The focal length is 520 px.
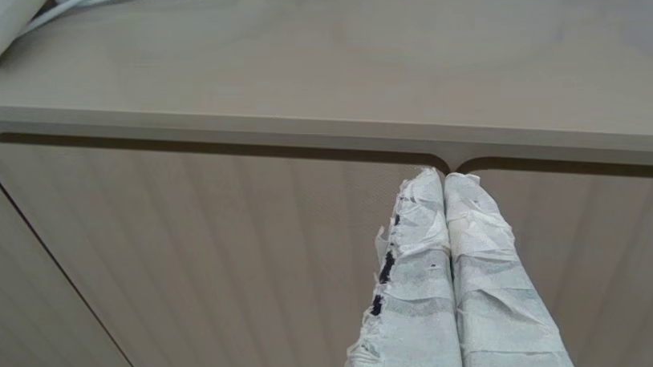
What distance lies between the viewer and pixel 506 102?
397 mm

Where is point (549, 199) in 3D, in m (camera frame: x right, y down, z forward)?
(0.179, 0.013, 0.400)

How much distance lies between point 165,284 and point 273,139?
257 millimetres

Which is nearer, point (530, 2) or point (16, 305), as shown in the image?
point (530, 2)

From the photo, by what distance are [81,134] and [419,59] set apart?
29.4 cm

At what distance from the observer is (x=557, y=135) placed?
0.366 m

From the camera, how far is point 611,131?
356 millimetres

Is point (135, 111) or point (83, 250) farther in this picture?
point (83, 250)

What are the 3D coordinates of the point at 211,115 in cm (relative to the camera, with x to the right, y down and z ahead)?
(-8.6, -5.1, 42.1)

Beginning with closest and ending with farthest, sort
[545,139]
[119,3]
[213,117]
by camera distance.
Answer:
[545,139], [213,117], [119,3]

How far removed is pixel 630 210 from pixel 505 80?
0.478 feet

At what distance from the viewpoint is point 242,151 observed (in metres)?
0.442

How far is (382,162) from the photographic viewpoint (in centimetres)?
41.3

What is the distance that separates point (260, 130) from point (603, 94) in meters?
0.271

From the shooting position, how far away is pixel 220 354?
0.677 m

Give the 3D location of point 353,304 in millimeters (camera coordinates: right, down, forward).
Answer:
(29, 129, 547)

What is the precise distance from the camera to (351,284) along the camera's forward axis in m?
0.524

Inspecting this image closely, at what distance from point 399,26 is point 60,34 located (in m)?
0.335

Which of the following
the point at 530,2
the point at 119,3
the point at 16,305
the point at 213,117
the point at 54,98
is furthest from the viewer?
the point at 16,305

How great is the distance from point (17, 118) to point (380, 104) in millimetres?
300

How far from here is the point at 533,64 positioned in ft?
1.431

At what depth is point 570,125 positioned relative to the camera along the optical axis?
367 mm

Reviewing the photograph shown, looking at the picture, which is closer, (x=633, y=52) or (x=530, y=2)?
(x=633, y=52)
